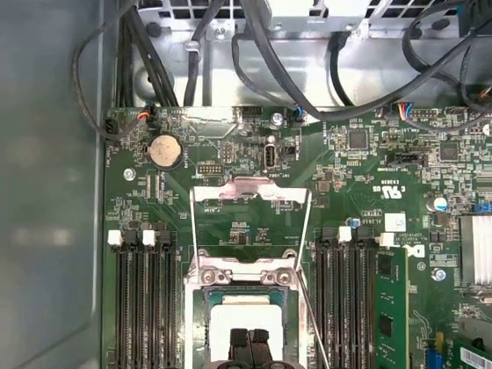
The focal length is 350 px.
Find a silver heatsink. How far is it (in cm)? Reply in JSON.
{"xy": [487, 235], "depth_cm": 20.8}
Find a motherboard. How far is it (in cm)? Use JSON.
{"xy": [235, 204], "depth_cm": 22.1}
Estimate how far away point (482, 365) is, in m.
0.17
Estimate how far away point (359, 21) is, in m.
0.15
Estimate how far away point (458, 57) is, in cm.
22.0
